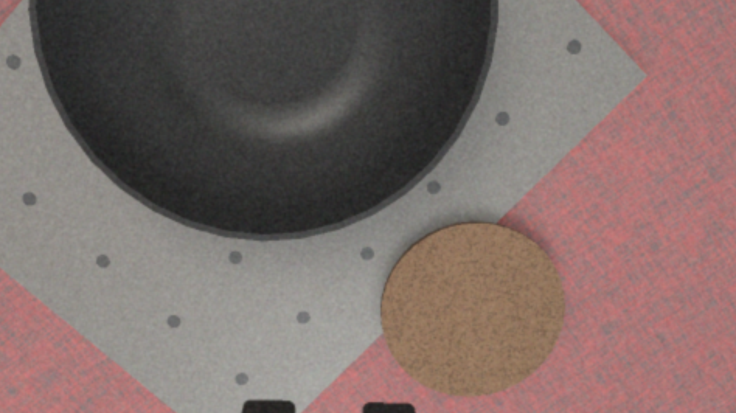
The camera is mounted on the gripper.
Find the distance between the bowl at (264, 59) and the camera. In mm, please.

about 349 millimetres

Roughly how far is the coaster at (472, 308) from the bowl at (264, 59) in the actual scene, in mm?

about 157 millimetres

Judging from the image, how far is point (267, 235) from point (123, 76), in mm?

about 95 millimetres

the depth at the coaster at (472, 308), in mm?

about 386 millimetres

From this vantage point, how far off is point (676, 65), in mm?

about 370 millimetres

